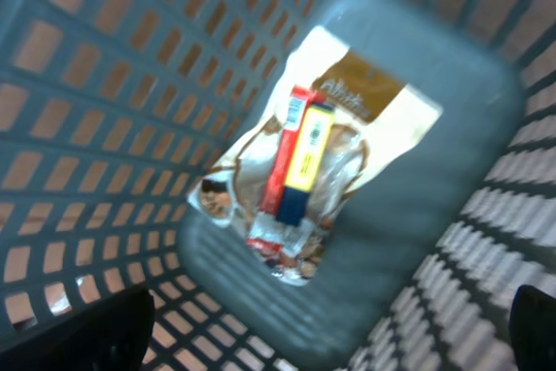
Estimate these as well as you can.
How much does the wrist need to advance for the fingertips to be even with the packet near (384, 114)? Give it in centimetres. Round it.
24
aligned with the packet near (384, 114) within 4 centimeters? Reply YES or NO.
NO
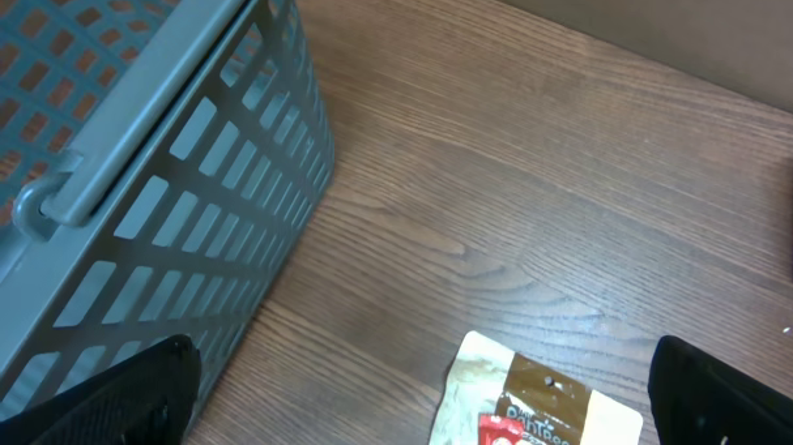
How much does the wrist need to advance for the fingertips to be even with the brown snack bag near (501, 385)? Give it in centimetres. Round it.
18
